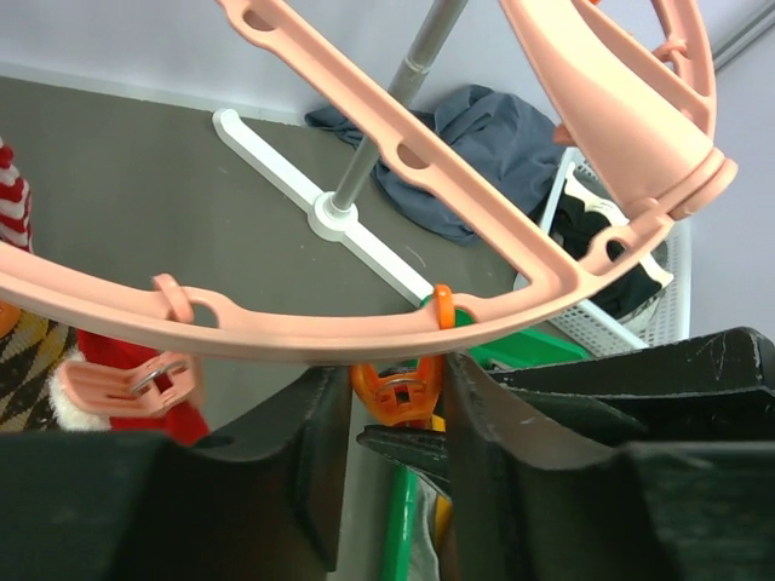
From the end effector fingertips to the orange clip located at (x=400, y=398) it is 0.015 m.
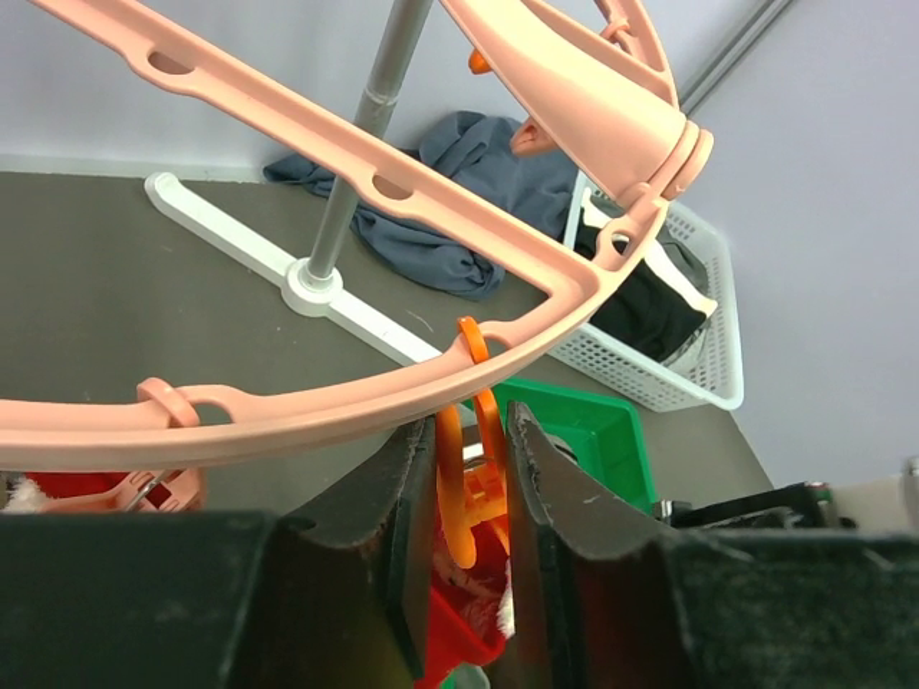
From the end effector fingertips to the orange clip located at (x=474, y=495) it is 0.026 m.
